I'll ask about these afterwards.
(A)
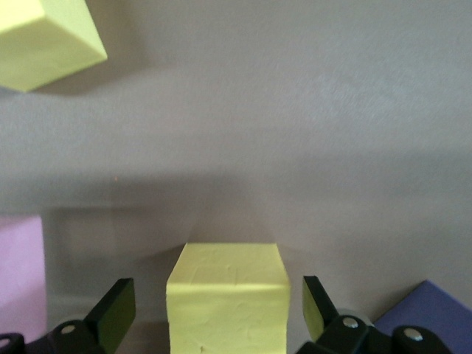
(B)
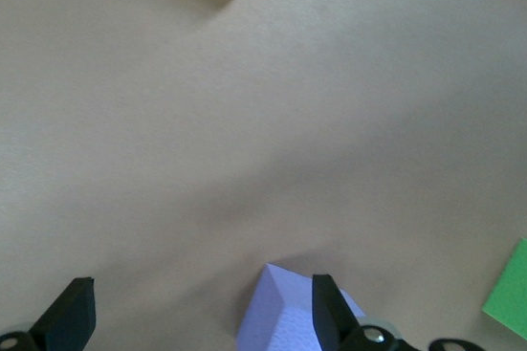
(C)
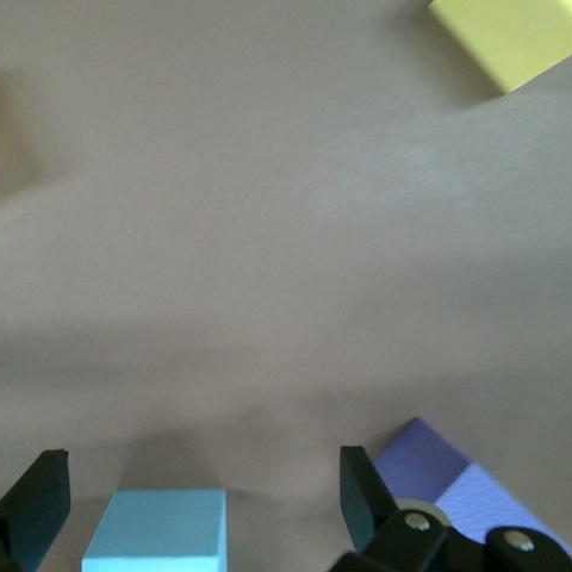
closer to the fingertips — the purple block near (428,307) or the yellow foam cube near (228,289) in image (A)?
The yellow foam cube
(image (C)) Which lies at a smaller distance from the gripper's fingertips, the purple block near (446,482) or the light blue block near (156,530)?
The light blue block
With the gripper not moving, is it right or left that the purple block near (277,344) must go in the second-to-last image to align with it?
Left
